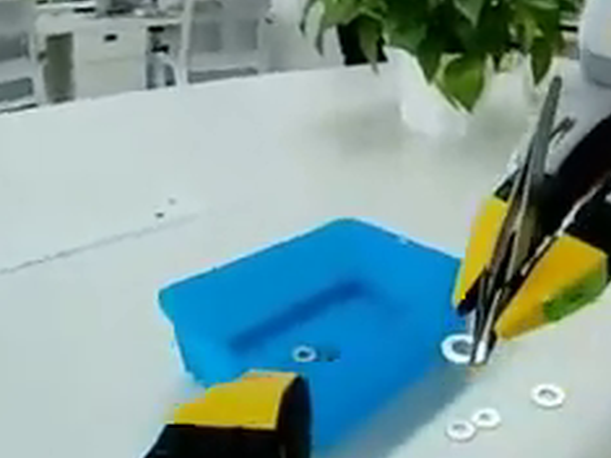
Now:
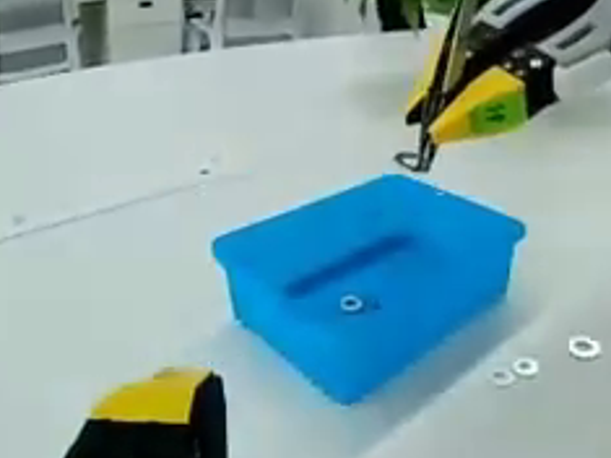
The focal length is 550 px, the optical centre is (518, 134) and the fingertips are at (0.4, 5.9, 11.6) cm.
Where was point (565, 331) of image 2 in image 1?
[528, 379]
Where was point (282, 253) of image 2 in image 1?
[230, 303]
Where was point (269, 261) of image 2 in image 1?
[217, 312]
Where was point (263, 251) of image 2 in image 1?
[211, 301]
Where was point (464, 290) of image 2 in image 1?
[421, 338]
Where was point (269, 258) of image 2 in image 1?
[217, 309]
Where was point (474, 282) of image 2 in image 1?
[431, 330]
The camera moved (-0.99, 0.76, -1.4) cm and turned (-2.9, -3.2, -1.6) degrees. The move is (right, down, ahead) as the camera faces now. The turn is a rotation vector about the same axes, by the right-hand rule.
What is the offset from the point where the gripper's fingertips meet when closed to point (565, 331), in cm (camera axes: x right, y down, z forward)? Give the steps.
In image 1: (528, 379)
Lens distortion: too large to triangulate
Depth ≈ 33.6 cm
Right of the camera ≈ 3.0 cm
Down from the camera ≈ 12.6 cm
From the fingertips = (right, down, depth) − fingertips = (3.0, 12.6, 33.6) − (0.4, 5.9, 11.6) = (2.6, 6.7, 22.0) cm
Between the fingers? no
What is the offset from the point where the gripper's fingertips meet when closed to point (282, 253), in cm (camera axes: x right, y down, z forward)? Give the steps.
In image 1: (230, 303)
Lens distortion: too large to triangulate
Depth ≈ 32.8 cm
Right of the camera ≈ -15.3 cm
Down from the camera ≈ 7.7 cm
From the fingertips = (right, down, depth) − fingertips = (-15.3, 7.7, 32.8) − (0.4, 5.9, 11.6) = (-15.7, 1.8, 21.2) cm
Between the fingers? no
